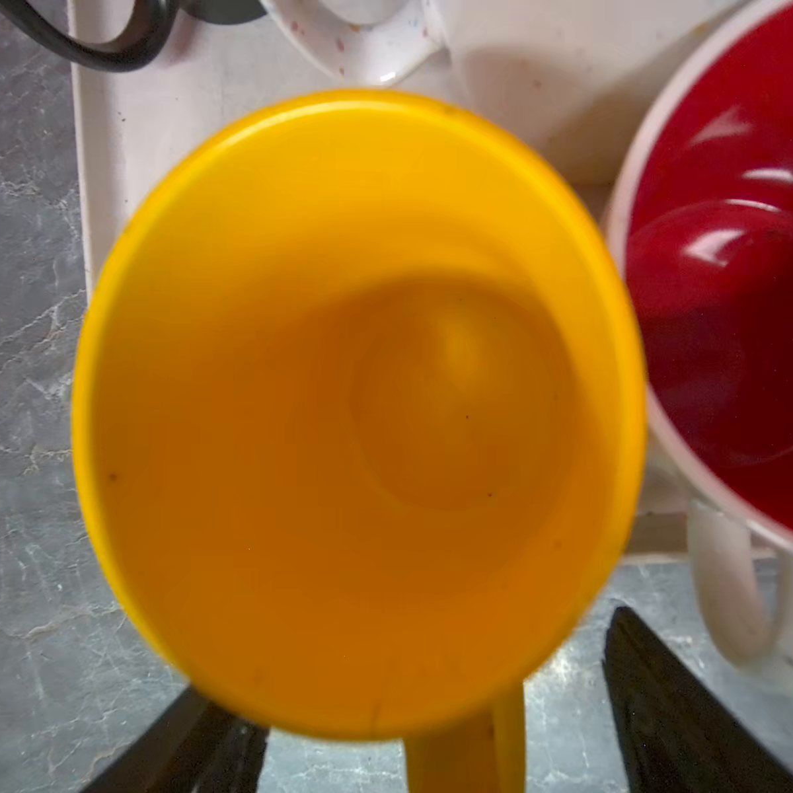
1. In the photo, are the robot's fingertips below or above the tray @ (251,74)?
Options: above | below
below
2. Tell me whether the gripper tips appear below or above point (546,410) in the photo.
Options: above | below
below
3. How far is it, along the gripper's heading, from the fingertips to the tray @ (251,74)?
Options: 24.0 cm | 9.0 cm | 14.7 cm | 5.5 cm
14.7 cm
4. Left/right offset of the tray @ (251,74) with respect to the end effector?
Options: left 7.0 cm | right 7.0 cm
left 7.0 cm
